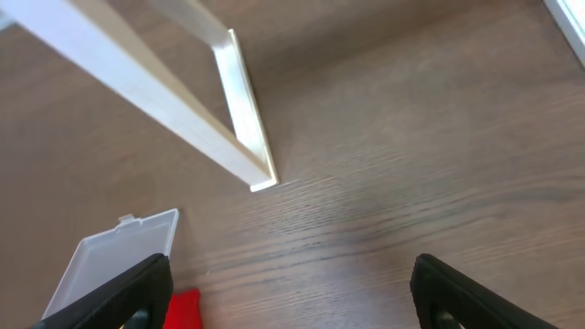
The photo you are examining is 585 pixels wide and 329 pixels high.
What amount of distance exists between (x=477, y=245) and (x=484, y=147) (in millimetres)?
78

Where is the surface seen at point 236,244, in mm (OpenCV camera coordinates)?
(-51, 74, 284)

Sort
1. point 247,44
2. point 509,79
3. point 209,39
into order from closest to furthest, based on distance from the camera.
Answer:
point 509,79 → point 209,39 → point 247,44

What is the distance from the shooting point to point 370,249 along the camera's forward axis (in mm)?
251

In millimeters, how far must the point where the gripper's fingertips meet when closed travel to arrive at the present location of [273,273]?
183

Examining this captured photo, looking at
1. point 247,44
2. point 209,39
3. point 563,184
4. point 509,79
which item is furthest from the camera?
point 247,44

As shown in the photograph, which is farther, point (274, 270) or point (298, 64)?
point (298, 64)

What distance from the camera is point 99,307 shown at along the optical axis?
0.068m

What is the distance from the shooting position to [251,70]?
1.014 ft

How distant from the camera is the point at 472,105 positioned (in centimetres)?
24.7

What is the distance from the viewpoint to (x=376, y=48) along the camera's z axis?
27.7cm

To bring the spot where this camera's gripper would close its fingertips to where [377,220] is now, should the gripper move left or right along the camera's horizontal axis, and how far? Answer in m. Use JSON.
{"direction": "right", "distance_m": 0.073}

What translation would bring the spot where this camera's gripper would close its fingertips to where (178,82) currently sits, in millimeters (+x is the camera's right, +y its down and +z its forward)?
(-60, -76, 61)

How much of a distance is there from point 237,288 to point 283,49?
0.775 feet

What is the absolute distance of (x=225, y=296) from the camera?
0.914 feet

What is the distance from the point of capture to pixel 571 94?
0.229 meters

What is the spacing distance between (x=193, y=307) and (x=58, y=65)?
35.4cm

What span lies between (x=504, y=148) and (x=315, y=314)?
20.5 centimetres

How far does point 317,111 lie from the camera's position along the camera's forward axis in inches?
11.13

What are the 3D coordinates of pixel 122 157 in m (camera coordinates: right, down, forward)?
(-0.189, -0.010, 0.336)

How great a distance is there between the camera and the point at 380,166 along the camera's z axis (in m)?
0.259

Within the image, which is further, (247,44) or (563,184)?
(247,44)

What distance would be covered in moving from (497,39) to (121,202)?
39.5cm

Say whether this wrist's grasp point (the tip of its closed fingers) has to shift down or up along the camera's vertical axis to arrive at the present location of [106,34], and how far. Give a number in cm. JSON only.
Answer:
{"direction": "up", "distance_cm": 8.3}

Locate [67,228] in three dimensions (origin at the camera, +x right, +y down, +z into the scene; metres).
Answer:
(-0.256, 0.071, 0.341)

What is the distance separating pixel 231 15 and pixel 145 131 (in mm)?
158
